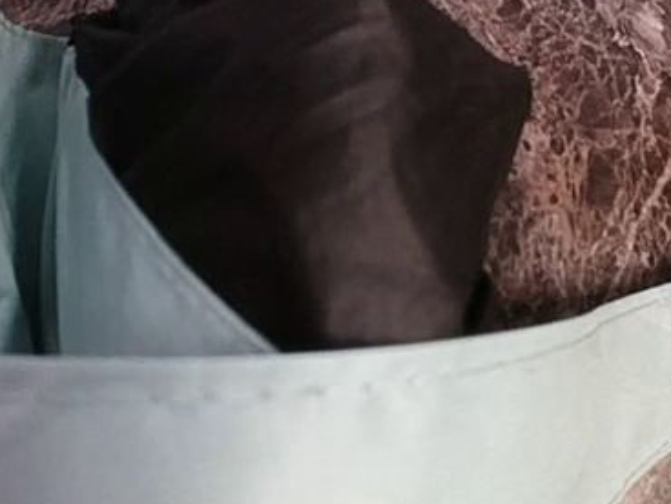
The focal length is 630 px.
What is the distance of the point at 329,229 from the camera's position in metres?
0.051

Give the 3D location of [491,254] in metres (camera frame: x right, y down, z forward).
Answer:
(0.031, 0.001, 0.122)

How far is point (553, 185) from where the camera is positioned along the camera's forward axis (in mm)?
127

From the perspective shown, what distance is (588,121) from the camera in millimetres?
131

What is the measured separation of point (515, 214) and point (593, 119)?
0.104ft

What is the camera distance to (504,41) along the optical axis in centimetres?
13.3

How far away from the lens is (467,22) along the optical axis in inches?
5.22

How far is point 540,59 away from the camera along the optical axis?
133 mm

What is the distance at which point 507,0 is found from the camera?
5.34 inches

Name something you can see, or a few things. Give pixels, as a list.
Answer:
- wide mint strap (225, 486)
- black fabric (298, 137)

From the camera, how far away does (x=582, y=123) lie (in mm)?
131

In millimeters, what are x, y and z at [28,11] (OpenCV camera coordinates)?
(-68, -54, 121)
